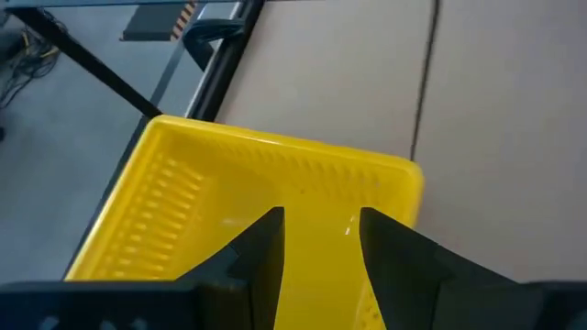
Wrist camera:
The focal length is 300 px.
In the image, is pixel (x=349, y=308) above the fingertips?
No
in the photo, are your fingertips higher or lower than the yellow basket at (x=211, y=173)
Lower
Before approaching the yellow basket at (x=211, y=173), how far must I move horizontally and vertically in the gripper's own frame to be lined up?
Left by 8.4cm; down by 3.7cm
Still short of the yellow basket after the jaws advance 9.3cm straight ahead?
Yes
